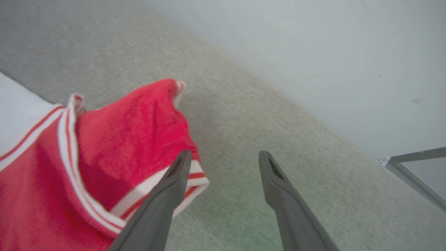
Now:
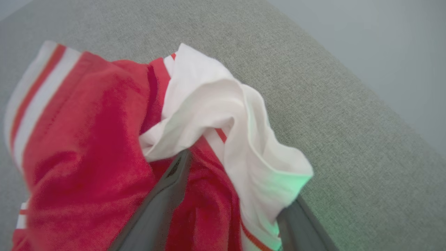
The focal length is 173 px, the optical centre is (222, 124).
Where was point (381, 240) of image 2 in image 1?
[200, 145]
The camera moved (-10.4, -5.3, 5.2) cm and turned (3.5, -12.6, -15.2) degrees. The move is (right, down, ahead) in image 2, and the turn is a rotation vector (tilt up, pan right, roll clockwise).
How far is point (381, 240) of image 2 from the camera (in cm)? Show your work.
Match in image 1: (200, 145)
Lens distortion: too large to triangulate
Estimated depth: about 11.6 cm
